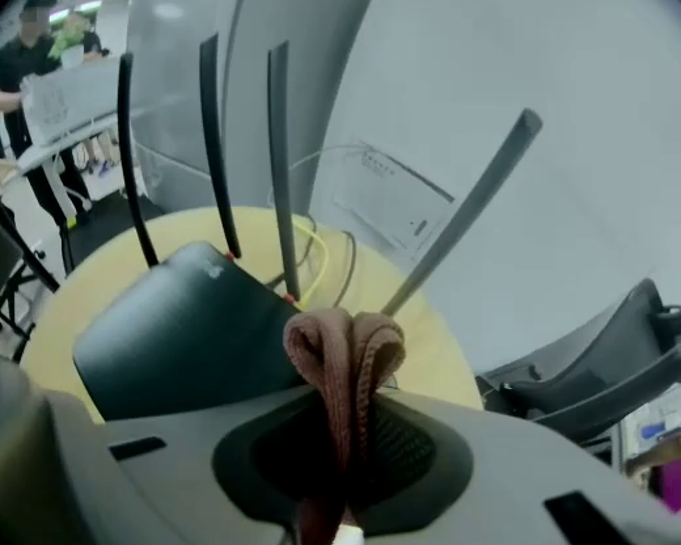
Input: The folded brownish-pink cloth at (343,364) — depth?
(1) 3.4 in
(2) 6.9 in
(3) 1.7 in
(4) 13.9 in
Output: 1
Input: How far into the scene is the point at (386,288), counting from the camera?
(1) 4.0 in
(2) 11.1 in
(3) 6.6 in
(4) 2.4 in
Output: 2
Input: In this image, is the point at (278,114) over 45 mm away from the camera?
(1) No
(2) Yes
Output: 2
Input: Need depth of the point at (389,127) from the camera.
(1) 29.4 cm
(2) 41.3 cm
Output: 2
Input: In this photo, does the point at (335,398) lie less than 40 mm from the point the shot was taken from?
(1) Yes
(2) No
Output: 2
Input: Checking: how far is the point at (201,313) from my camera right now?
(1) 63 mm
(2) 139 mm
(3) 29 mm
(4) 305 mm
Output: 2
